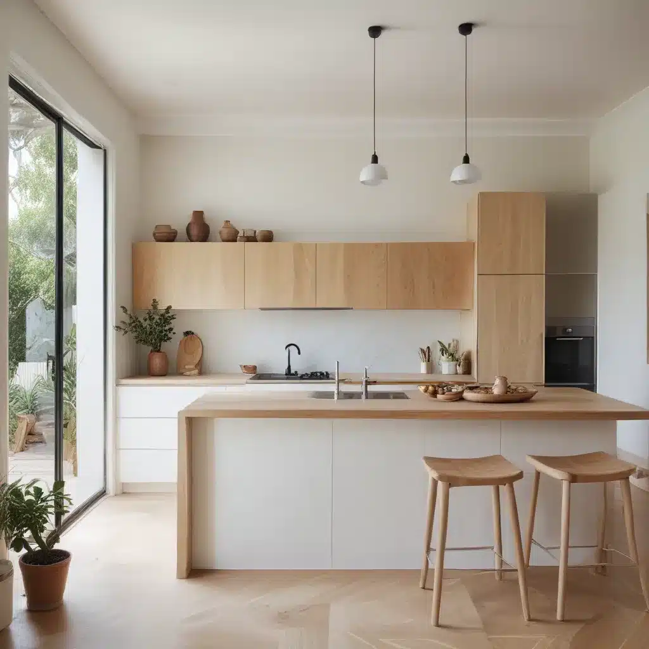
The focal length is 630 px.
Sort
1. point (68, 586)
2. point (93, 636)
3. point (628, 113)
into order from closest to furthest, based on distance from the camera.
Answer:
point (93, 636) → point (68, 586) → point (628, 113)

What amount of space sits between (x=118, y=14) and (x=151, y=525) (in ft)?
10.0

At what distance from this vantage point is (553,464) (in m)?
2.93

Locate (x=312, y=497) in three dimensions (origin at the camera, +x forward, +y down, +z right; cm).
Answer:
(326, 89, -6)

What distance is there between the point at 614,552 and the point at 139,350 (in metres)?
3.89

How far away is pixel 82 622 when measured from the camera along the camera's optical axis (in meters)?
2.73

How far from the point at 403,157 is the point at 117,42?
261 cm

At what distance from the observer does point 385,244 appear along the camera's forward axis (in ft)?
17.1

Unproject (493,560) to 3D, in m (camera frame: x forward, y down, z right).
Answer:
(3.26, 1.22, 0.87)

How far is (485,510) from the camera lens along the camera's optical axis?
10.7ft

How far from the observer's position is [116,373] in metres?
4.81

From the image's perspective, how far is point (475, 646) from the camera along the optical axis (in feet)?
8.27

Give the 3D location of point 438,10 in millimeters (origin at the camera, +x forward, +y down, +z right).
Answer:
(3463, -1723, 628)

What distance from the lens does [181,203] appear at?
554 centimetres

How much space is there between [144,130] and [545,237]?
11.5 ft

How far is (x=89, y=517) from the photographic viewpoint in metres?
4.22

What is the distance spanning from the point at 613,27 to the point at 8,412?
3.93m

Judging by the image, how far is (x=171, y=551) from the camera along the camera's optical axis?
11.8 ft

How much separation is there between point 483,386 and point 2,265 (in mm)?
2671

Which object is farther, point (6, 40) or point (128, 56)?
point (128, 56)

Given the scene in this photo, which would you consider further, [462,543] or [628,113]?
[628,113]

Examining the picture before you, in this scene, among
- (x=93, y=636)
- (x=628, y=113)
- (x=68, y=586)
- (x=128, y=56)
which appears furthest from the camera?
(x=628, y=113)
